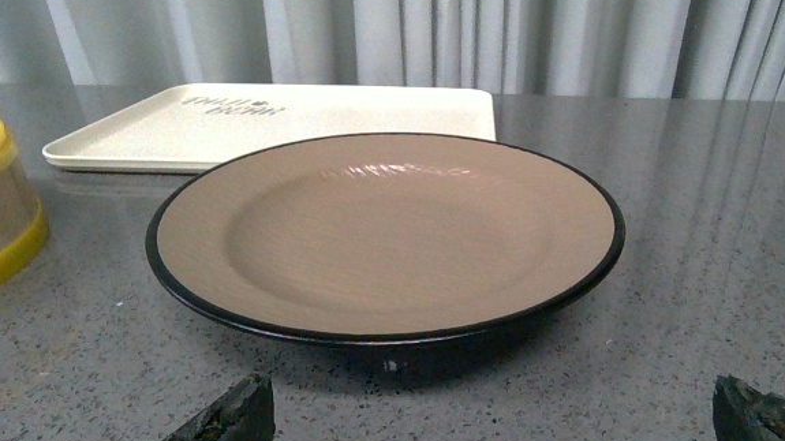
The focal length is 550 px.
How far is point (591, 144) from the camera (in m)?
0.531
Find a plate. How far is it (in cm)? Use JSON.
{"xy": [359, 239], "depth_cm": 30.6}
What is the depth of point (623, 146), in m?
0.523
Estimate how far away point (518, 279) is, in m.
0.257
